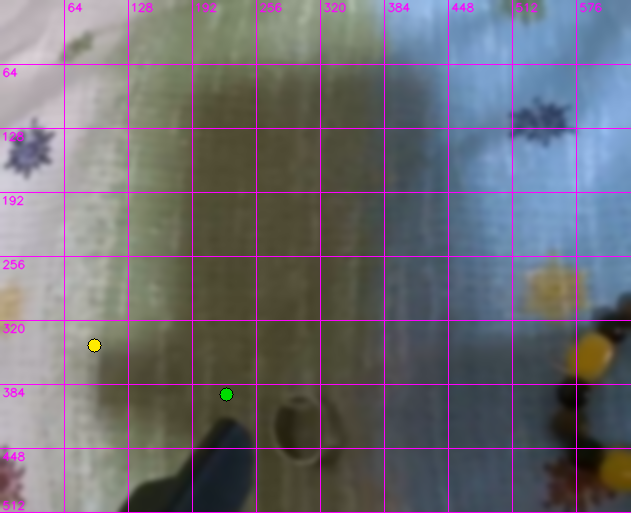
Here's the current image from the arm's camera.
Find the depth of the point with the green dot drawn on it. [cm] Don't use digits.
Sixteen centimetres.
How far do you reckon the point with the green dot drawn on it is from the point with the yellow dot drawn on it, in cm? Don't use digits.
Five centimetres.
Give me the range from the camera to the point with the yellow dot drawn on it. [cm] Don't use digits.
Seventeen centimetres.
